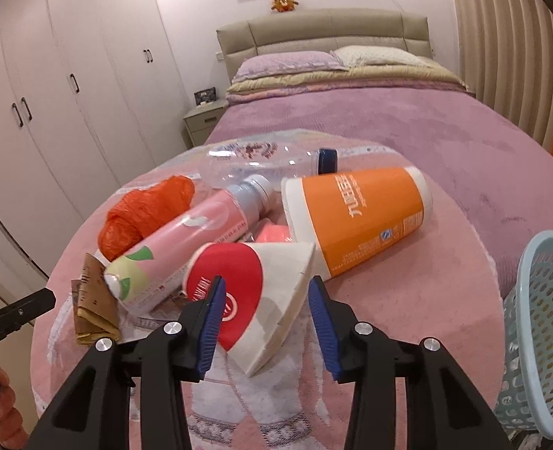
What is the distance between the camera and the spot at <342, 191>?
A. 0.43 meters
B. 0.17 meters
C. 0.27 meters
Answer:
B.
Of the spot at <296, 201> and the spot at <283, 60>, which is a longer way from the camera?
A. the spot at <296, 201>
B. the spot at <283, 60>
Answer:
B.
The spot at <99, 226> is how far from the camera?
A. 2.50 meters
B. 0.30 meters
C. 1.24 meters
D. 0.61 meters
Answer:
B.
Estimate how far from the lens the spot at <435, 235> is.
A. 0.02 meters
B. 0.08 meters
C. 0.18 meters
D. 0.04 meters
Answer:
C.
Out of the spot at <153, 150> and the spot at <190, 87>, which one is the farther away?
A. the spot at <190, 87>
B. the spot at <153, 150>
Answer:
A.
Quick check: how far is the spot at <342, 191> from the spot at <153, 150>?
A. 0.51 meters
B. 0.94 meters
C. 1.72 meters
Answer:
C.
